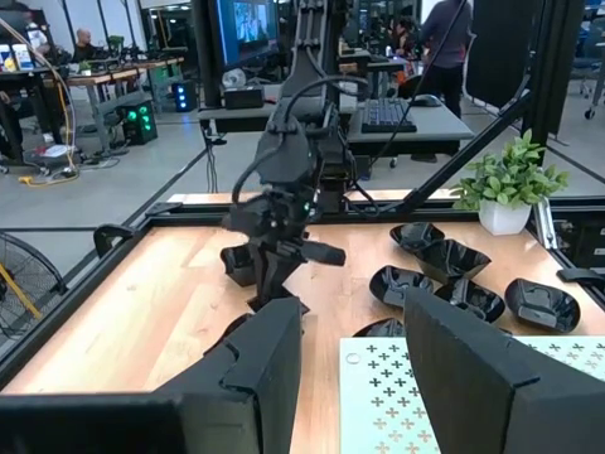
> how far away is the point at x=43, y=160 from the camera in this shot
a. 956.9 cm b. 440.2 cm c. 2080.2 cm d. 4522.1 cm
b
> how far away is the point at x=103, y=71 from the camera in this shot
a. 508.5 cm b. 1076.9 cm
a
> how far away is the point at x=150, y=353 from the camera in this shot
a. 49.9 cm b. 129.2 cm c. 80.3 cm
a
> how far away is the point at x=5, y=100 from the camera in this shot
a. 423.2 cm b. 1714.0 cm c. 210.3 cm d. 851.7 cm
a
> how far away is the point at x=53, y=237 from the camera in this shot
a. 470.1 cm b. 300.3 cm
b
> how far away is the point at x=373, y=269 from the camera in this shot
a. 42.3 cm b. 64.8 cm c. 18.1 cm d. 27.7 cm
b
